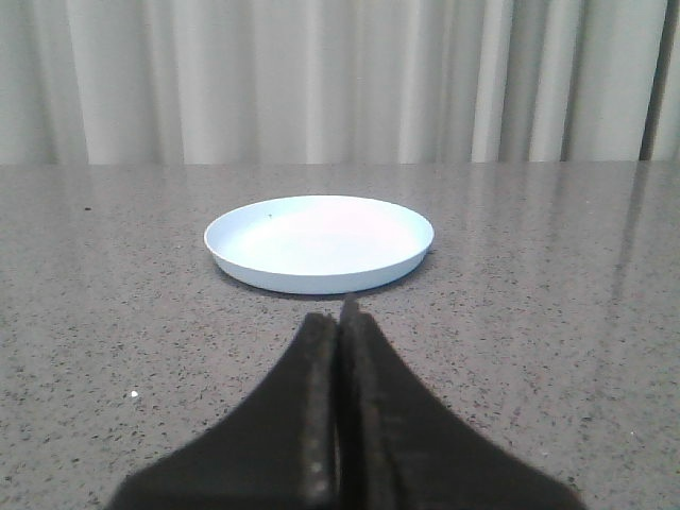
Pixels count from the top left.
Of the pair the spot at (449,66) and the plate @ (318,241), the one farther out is the spot at (449,66).
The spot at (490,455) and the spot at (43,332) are 318 millimetres apart.
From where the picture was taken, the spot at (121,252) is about 432 millimetres away.
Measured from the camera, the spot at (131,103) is 702 millimetres away.
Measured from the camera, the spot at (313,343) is 101 millimetres away.
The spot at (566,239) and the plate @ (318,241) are 217 millimetres apart.
